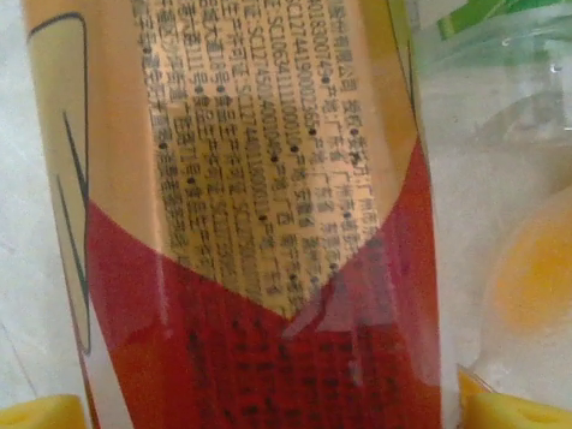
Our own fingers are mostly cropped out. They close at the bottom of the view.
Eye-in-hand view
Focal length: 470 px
Q: Which side of the fingers is the tan-and-red labelled bottle at (252,191) on, and how far over? Answer in cm.
A: 0.3 centimeters left
Q: From the camera, how far is the tan-and-red labelled bottle at (252,191)? Answer in cm.
A: about 6.5 centimeters
